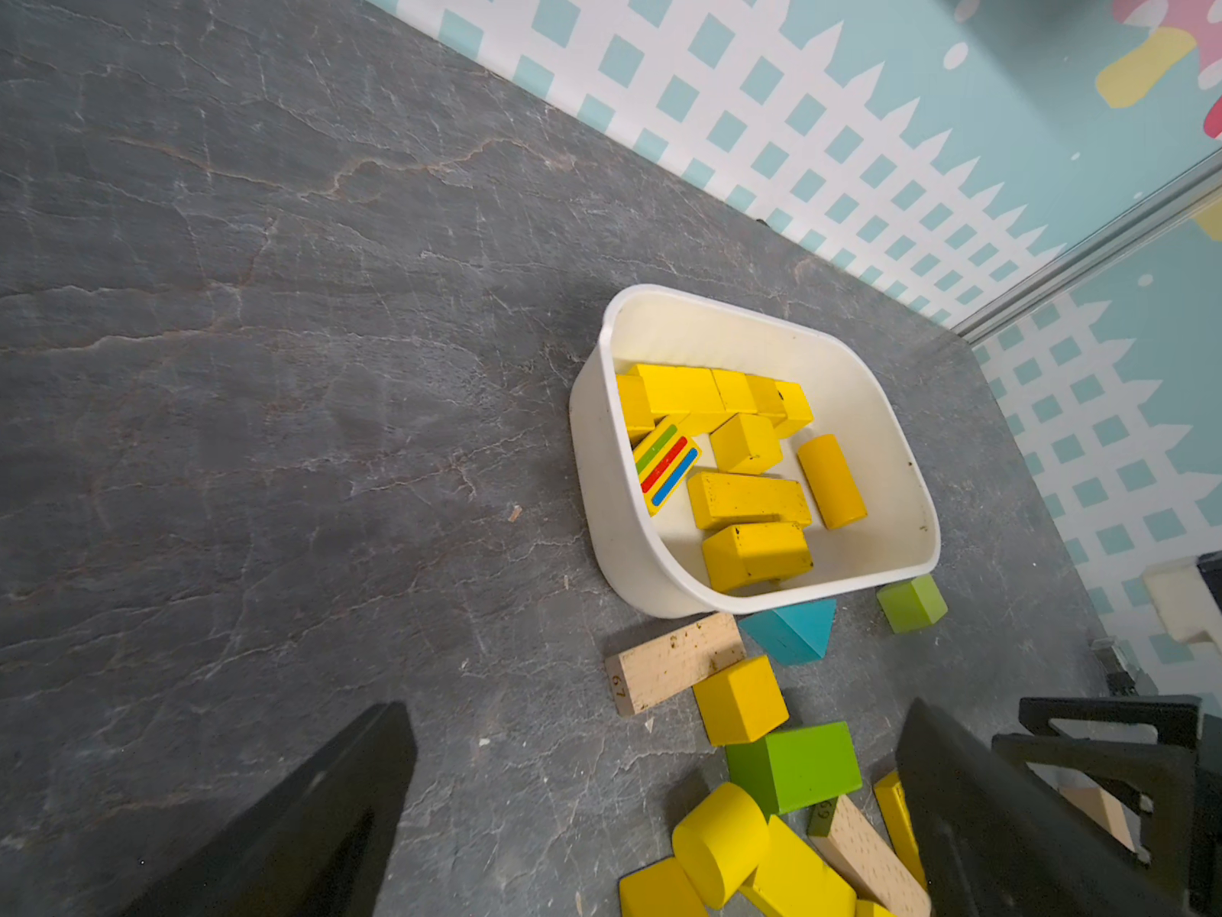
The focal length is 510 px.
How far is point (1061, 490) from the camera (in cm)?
69.4
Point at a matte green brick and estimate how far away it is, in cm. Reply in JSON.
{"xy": [793, 769], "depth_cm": 23.4}
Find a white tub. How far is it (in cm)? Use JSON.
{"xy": [667, 326], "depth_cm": 29.9}
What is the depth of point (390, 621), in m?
0.196
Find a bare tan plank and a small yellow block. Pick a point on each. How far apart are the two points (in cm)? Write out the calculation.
Bare tan plank: pixel (677, 660), depth: about 24.3 cm
Small yellow block: pixel (743, 704), depth: about 23.5 cm
Offset across the image: about 3.4 cm
Depth offset = 24.3 - 23.5 = 0.8 cm
Straight-line distance = sqrt(offset across the image^2 + depth offset^2) = sqrt(3.4^2 + 0.8^2) = 3.5 cm
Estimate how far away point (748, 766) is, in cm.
23.9
